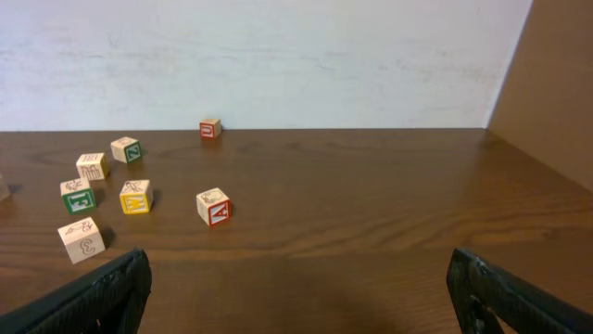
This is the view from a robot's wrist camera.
[INFO] hand lateral shift for the whitish block at <79, 233> (mm; count left as positive): +215
[INFO] the whitish block at <79, 233> forward distance from tips along the tool axis (mm): 169
